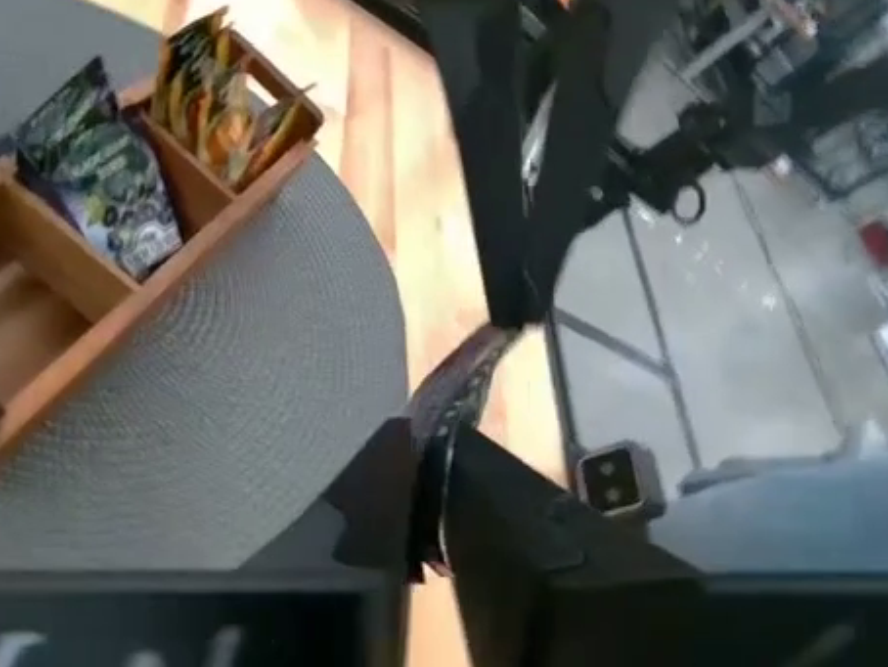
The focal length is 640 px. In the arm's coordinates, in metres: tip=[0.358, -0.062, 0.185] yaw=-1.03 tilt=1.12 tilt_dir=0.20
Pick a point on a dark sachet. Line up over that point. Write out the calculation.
Dark sachet: at (448, 398)
Where the gripper would land: (112, 654)
Error right in the image ≈ -0.003 m
Error up in the image ≈ 0.005 m
Image right, in the arm's axes = (cos(yaw), sin(yaw)) = (cos(-1.03), sin(-1.03)) = (0.515, -0.857)
Image up, in the arm's axes = (-sin(yaw), cos(yaw)) = (0.857, 0.515)
Move = error right × image right + error up × image up = -0.003 × (0.515, -0.857) + 0.005 × (0.857, 0.515) = (0.003, 0.005) m
Target = tip + move = (0.358, -0.062) + (0.003, 0.005) = (0.361, -0.057) m
Distance to move = √(0.003² + 0.005²) = 0.006 m
Lined up before moving (within 0.02 m)? 0.006 < 0.02, so yes
